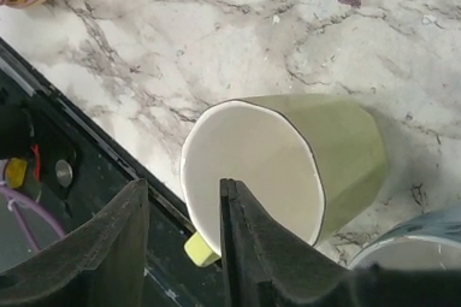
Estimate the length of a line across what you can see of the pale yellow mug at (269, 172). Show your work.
Actual size ≈ 11.4 cm
Endpoints: (182, 189), (383, 151)
Size in the image = sqrt((383 - 182)^2 + (189 - 151)^2) = 205 px
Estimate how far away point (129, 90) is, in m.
0.442
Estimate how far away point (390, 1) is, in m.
0.280
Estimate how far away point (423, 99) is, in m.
0.275
